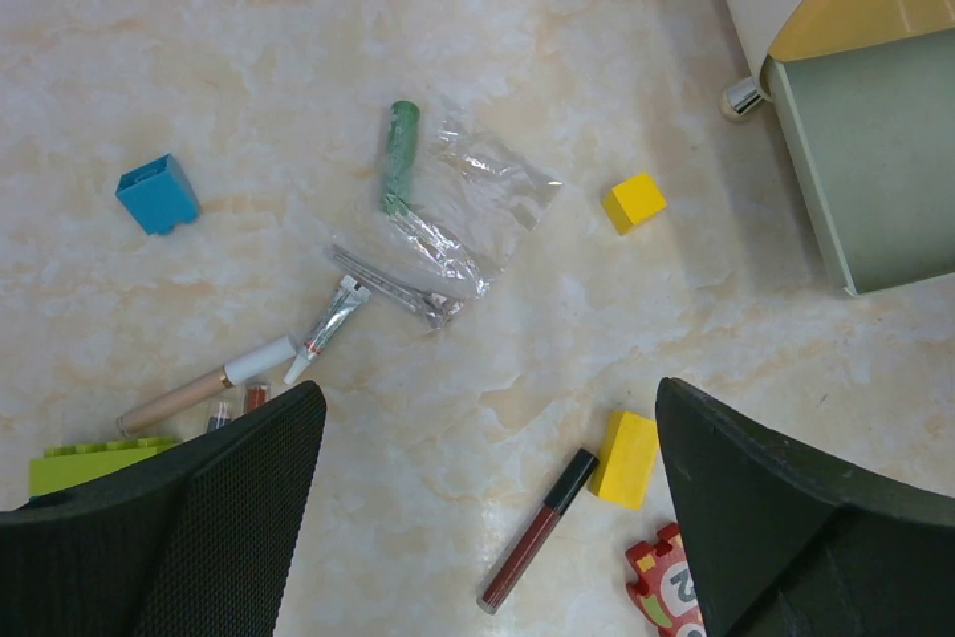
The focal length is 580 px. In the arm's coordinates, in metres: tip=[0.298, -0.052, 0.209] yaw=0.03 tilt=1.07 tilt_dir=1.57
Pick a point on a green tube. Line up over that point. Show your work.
Green tube: at (403, 109)
Where the gripper would land: (472, 417)
Error right in the picture ≈ -0.044 m
Error up in the picture ≈ 0.182 m
Picture right, in the arm's axes = (cos(yaw), sin(yaw)) = (cos(0.03), sin(0.03)) = (1.000, 0.030)
Picture up, in the arm's axes = (-sin(yaw), cos(yaw)) = (-0.030, 1.000)
Move = error right × picture right + error up × picture up = -0.044 × (1.000, 0.030) + 0.182 × (-0.030, 1.000) = (-0.049, 0.181) m
Target = tip + move = (0.298, -0.052) + (-0.049, 0.181) = (0.249, 0.129) m
Distance to move = √((-0.049)² + 0.181²) = 0.188 m
Already lined up (within 0.02 m)? 0.188 ≥ 0.02, so no
